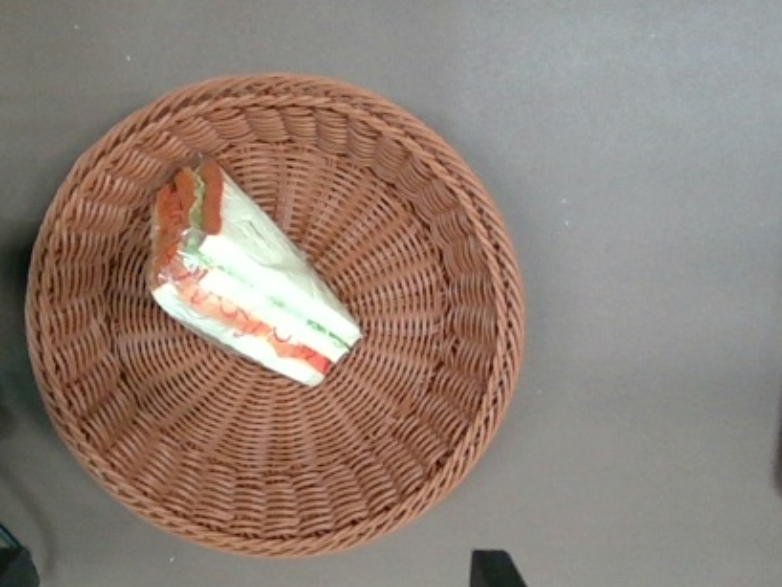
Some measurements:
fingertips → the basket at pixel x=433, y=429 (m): 0.324
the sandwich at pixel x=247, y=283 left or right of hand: left
